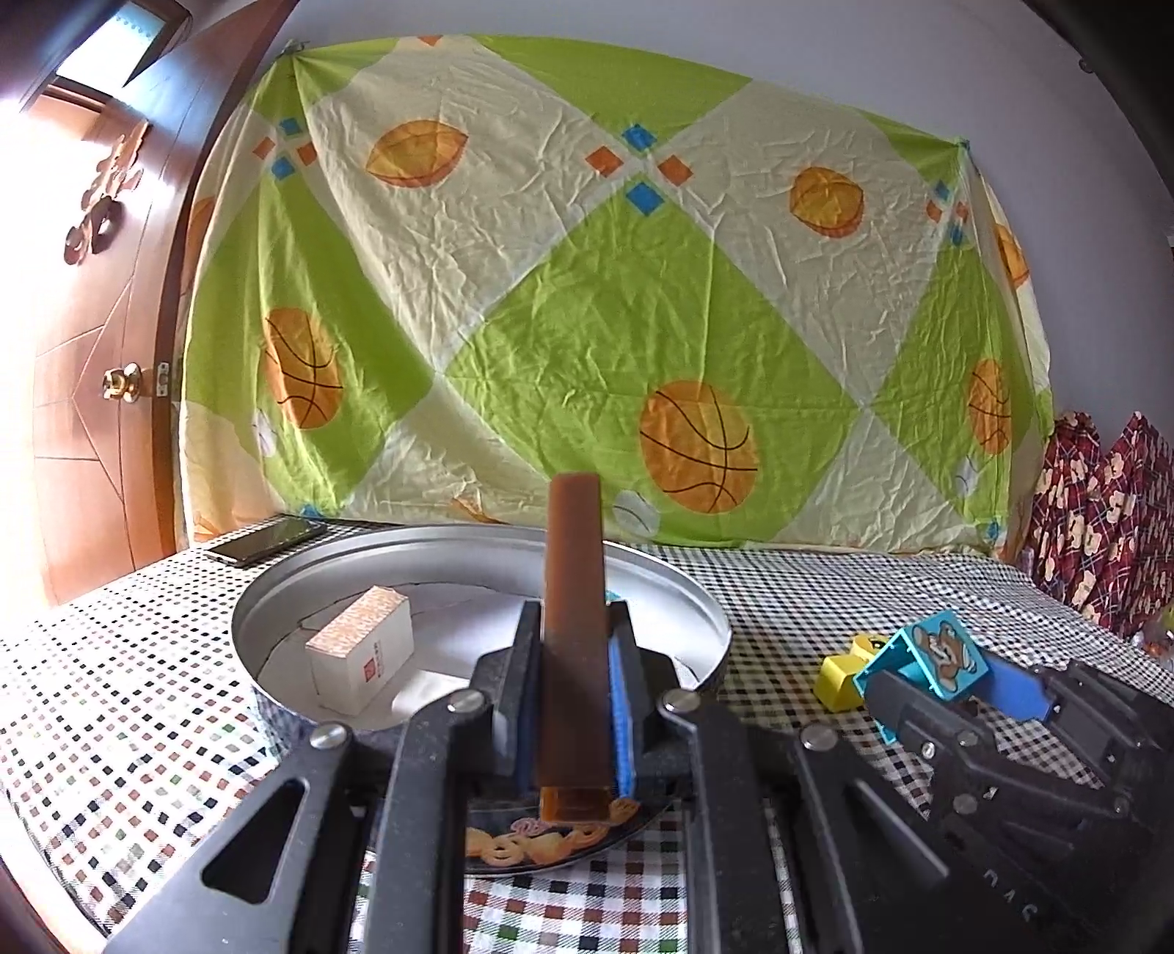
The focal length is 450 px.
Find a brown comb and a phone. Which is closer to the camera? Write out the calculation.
Brown comb: pixel (577, 773), depth ~ 8.5 cm
Phone: pixel (258, 544), depth ~ 41.2 cm
Compare the depths: 8.5 < 41.2
Closer to the camera: brown comb
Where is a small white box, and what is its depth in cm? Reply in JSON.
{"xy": [365, 643], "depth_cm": 20.6}
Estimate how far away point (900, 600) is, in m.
0.401
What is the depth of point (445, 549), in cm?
35.0
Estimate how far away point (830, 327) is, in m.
0.485
